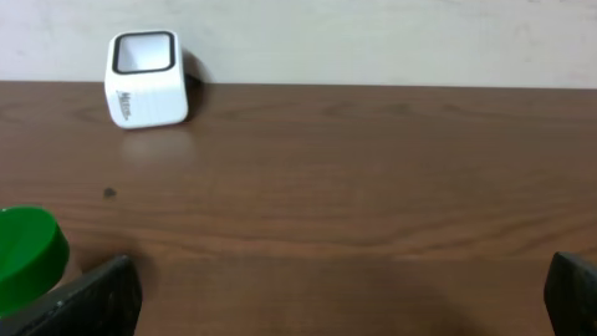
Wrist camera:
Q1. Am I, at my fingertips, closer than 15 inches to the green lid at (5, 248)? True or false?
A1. True

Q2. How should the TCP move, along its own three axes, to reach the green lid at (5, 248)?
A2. Left 6.9 inches, then down 2.6 inches, then forward 3.8 inches

